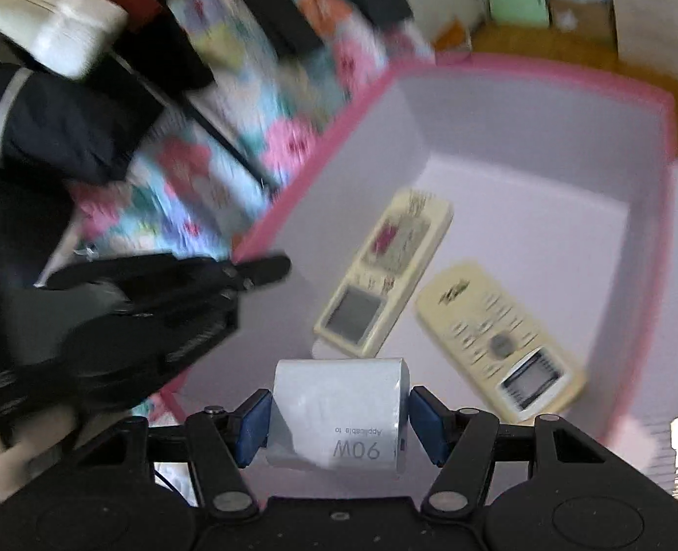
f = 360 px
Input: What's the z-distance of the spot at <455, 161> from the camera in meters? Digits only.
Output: 0.306
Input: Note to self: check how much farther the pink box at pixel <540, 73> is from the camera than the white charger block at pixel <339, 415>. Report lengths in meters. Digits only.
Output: 0.060
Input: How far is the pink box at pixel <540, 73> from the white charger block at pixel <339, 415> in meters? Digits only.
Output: 0.226
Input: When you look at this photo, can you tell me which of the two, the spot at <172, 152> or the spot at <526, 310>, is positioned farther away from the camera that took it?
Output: spot at <172, 152>
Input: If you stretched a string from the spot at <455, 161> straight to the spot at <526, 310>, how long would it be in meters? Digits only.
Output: 0.159
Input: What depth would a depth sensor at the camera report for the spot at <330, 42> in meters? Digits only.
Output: 0.853
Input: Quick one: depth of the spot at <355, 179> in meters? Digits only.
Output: 0.259
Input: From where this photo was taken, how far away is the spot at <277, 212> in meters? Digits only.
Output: 0.218
